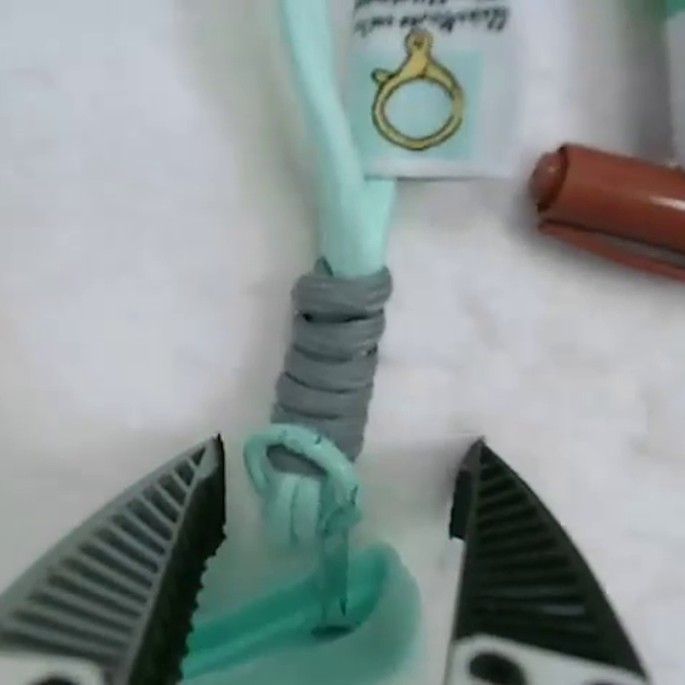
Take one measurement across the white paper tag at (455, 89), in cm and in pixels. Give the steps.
Real size ≈ 2.9 cm
Edges: (348, 89), (518, 89)
Size in pixels = 518 − 348 = 170 px
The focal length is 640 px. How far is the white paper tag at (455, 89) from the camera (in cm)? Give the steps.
Distance from the camera = focal length × real size ÷ size in pixels = 640 × 2.9 ÷ 170 = 10.9 cm
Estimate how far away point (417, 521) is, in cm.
14.2
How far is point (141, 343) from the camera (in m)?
0.14
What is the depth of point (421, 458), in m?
0.14
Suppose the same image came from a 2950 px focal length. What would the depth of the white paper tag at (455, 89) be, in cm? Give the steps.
Distance from the camera = focal length × real size ÷ size in pixels = 2950 × 2.9 ÷ 170 = 50.3 cm
